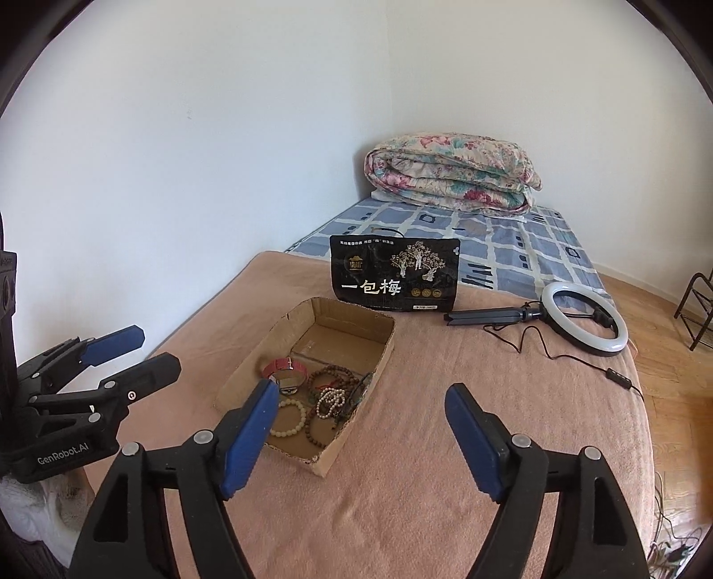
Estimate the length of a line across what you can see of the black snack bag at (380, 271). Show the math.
Real span ≈ 23.3 cm
Edge pixels: (331, 269), (456, 276)
Apparent span = √((456 − 331)² + (276 − 269)²) = 125 px
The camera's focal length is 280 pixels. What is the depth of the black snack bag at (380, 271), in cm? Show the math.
Distance from the camera = focal length × real span ÷ apparent span = 280 × 23.3 ÷ 125 = 52.2 cm
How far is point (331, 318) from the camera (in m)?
0.49
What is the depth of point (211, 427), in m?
0.34
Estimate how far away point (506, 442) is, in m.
0.07
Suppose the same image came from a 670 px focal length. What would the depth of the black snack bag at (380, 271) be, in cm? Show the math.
Distance from the camera = focal length × real span ÷ apparent span = 670 × 23.3 ÷ 125 = 124.9 cm
